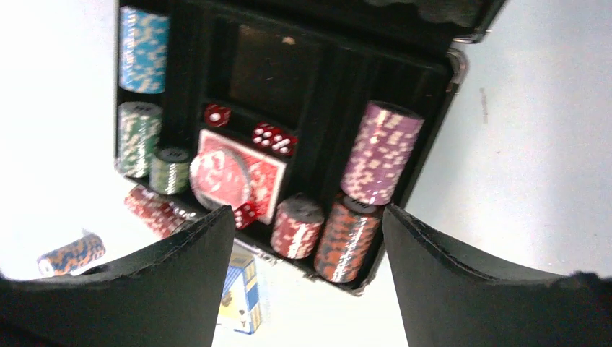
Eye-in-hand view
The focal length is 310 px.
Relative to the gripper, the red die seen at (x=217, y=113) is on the left.
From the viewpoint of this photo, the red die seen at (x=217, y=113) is 28 centimetres away.
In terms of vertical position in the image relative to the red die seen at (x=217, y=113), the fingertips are further down.
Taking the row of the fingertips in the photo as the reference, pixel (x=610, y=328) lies below it.
